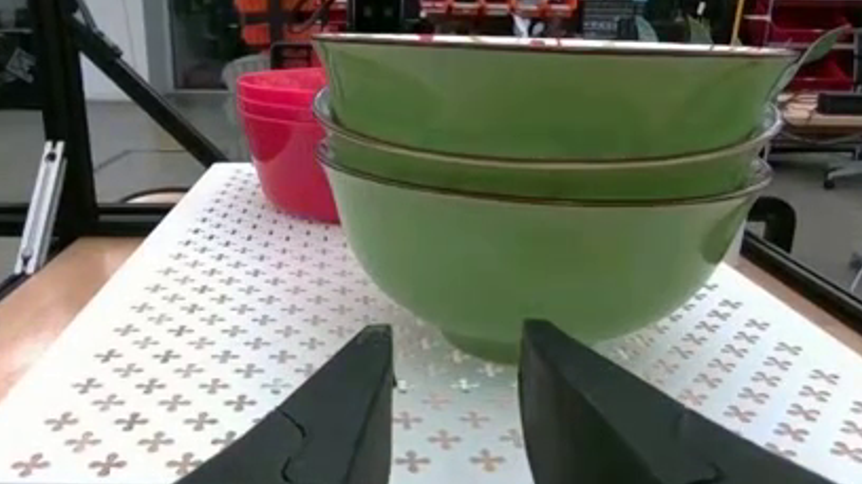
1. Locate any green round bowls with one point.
<552, 184>
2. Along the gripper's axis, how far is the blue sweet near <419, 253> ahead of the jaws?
no blue sweet in this image
